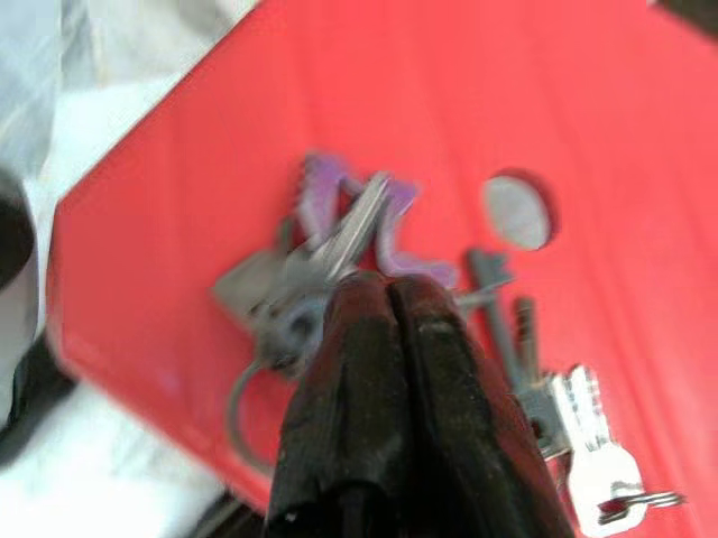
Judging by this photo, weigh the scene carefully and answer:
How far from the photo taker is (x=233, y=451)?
126 mm

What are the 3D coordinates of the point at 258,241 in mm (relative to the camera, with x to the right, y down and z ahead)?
(-33, -8, 146)

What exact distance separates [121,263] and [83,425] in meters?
0.485

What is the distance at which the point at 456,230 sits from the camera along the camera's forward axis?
0.525ft

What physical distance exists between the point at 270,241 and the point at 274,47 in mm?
78

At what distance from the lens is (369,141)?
0.537 ft

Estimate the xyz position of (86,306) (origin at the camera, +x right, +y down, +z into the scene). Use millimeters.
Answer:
(-82, 13, 135)

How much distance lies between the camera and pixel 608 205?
0.175m

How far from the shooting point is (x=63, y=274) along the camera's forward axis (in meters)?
0.137

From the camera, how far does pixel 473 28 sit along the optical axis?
7.36 inches

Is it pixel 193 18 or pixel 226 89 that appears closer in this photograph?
pixel 226 89

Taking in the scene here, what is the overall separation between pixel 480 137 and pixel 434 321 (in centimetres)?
12.4

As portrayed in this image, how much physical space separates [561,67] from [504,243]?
8.7 cm

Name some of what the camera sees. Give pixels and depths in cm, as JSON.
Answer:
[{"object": "keys", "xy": [337, 242], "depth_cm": 13.9}]

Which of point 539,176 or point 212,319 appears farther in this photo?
point 539,176

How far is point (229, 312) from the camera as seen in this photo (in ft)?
0.451

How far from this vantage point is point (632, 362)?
0.157 m
